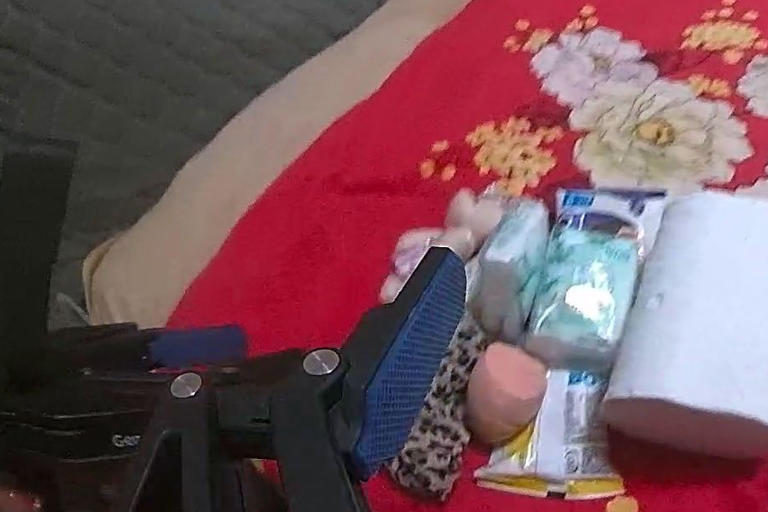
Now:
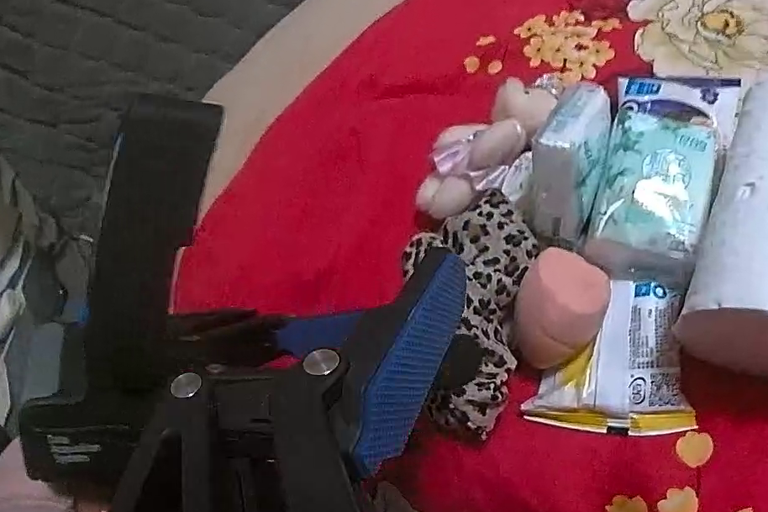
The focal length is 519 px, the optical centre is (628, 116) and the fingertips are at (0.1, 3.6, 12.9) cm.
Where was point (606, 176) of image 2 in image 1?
[542, 283]
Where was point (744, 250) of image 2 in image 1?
[654, 349]
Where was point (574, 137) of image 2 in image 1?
[514, 252]
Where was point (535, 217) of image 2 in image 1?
[483, 315]
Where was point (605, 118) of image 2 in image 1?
[542, 231]
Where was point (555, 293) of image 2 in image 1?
[500, 381]
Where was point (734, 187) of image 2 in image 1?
[647, 297]
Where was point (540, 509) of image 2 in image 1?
out of view
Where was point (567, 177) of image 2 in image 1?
[508, 286]
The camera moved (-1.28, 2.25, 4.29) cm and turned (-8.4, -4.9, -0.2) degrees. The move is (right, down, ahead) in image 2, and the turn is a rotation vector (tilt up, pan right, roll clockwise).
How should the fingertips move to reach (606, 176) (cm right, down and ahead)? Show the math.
In image 1: (542, 283)
Lens distortion: too large to triangulate
Estimated depth ≈ 23.9 cm
Right of the camera = (x - centre x) × depth / focal length = (606 - 628) × 23.9 / 519 = -1.0 cm
Down from the camera = (y - centre y) × depth / focal length = (176 - 116) × 23.9 / 519 = 2.8 cm
Offset = (right, down, depth) - fingertips = (-1.0, 2.8, 23.9) - (0.1, 3.6, 12.9) = (-1.1, -0.8, 11.0) cm
Between the fingers? no
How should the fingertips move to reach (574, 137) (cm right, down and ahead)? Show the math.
In image 1: (514, 252)
Lens distortion: too large to triangulate
Estimated depth ≈ 23.5 cm
Right of the camera = (x - centre x) × depth / focal length = (574 - 628) × 23.5 / 519 = -2.4 cm
Down from the camera = (y - centre y) × depth / focal length = (137 - 116) × 23.5 / 519 = 1.0 cm
Offset = (right, down, depth) - fingertips = (-2.4, 1.0, 23.5) - (0.1, 3.6, 12.9) = (-2.5, -2.6, 10.6) cm
Between the fingers? no
